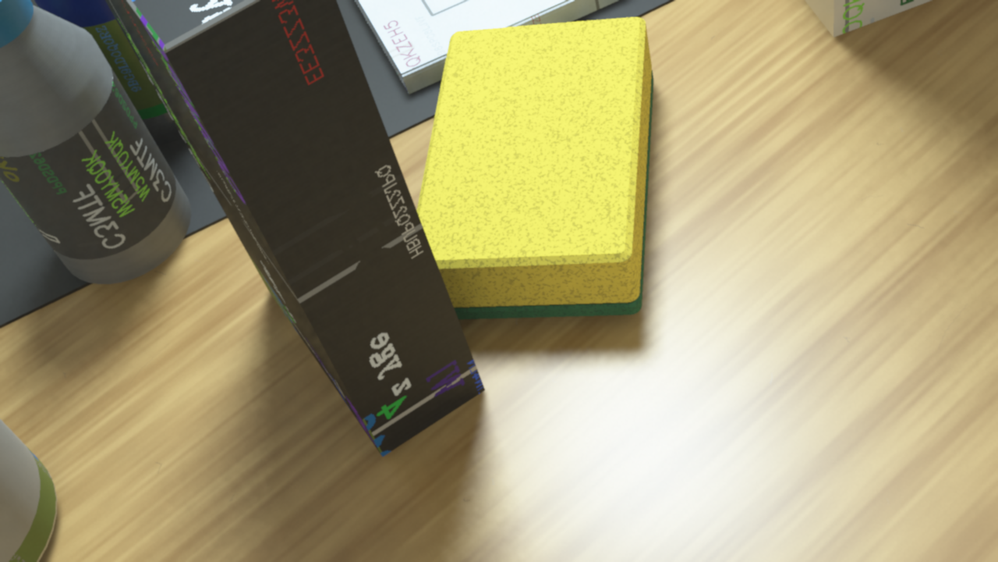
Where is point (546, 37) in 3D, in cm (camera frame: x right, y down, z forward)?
(1.7, -8.8, 46.4)

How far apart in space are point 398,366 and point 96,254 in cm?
14.5

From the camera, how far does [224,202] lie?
0.394 metres

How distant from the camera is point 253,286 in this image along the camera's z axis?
1.518 feet

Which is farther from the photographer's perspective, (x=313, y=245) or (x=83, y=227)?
(x=83, y=227)

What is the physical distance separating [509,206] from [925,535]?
0.531ft

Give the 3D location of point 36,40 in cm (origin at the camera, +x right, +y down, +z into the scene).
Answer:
(-14.8, -7.7, 40.9)

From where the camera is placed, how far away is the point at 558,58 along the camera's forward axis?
0.456 m

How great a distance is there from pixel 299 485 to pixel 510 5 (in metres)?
0.215

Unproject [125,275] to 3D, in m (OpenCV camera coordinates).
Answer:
(-0.138, -0.002, 0.473)

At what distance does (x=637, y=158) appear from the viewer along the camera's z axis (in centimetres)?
42.2

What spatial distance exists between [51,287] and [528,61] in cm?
19.8

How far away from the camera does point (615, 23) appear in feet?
1.513

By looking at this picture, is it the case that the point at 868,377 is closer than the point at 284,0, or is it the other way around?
the point at 284,0

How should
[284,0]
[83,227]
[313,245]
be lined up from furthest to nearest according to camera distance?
[83,227], [313,245], [284,0]

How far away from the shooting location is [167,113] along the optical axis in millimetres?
506

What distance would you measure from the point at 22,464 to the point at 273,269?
0.110 metres

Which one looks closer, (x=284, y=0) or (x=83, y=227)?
(x=284, y=0)

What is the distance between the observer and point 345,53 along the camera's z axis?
0.299 metres

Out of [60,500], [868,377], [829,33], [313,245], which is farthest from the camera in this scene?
[829,33]

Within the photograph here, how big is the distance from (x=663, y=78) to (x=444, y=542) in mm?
202

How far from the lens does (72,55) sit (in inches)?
16.45

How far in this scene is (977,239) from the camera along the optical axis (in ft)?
1.354
